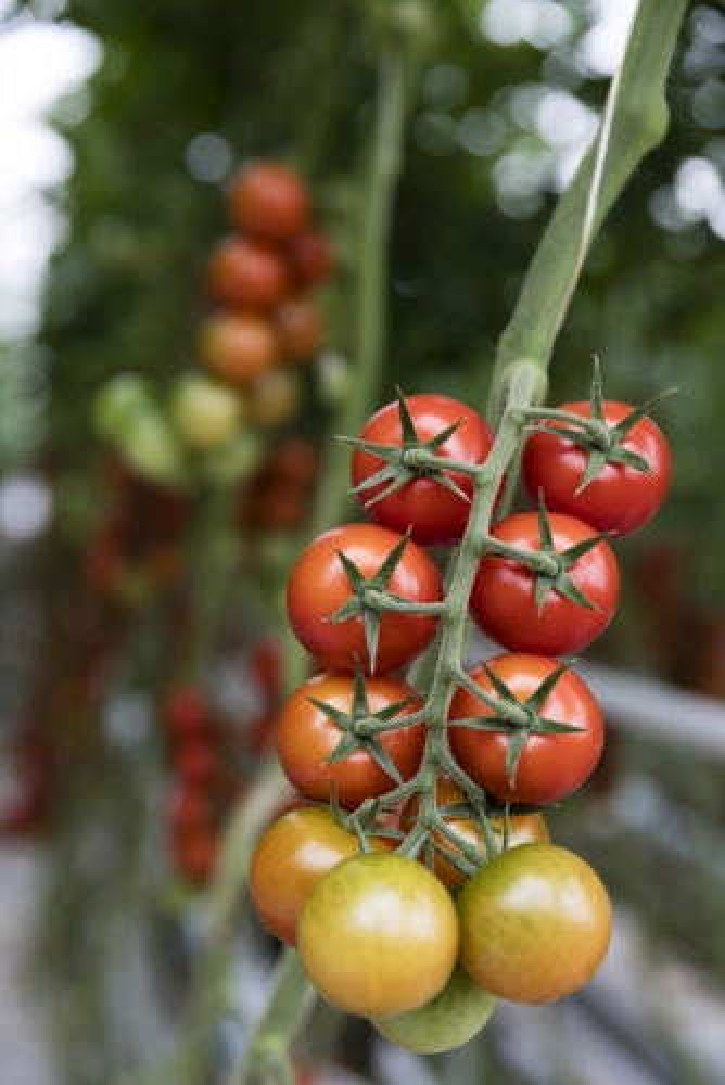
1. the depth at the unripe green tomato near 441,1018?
0.394 m from the camera.
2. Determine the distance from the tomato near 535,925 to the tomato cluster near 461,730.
It's about 0.052 m.
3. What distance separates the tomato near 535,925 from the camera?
About 0.376 m.
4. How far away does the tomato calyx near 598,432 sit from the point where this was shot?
Close to 0.396 m.
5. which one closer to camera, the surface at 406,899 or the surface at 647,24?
Closer: the surface at 406,899
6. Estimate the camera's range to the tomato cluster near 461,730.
Estimated at 0.399 m.
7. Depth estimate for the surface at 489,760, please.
The camera is 0.393 m from the surface at 489,760.
